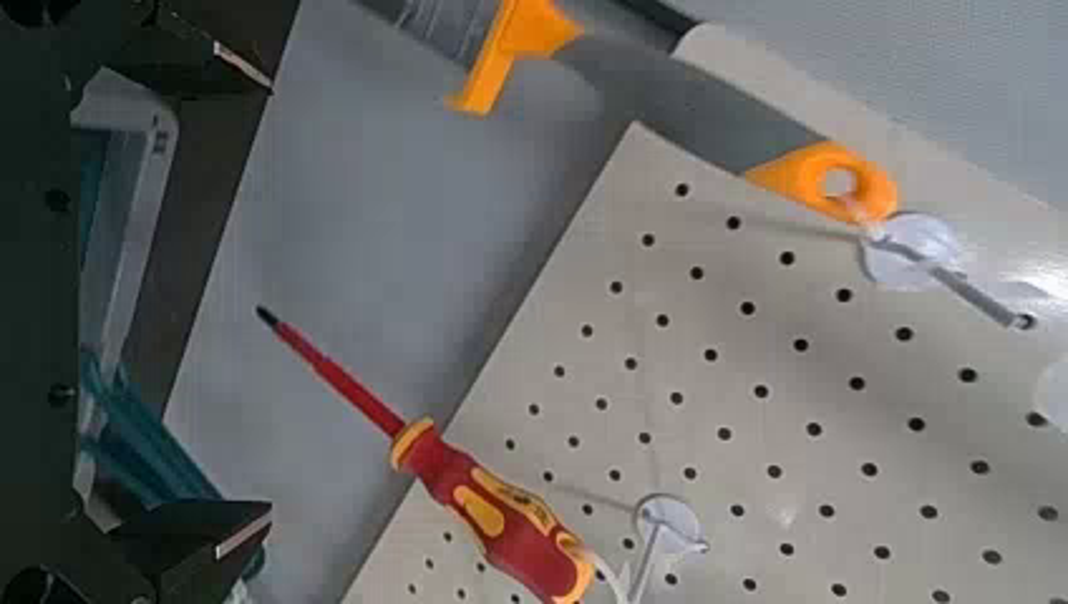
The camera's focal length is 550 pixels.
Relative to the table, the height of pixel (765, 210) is 0.026 meters.
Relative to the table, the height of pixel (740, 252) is 0.027 meters.
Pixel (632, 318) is 0.028 meters above the table.
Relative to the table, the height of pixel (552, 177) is 0.000 meters.
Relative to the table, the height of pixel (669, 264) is 0.027 meters.
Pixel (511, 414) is 0.029 meters above the table.
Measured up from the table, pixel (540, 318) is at 0.028 meters.
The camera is 0.300 meters above the table.
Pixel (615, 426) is 0.029 meters above the table.
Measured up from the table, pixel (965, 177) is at 0.025 meters.
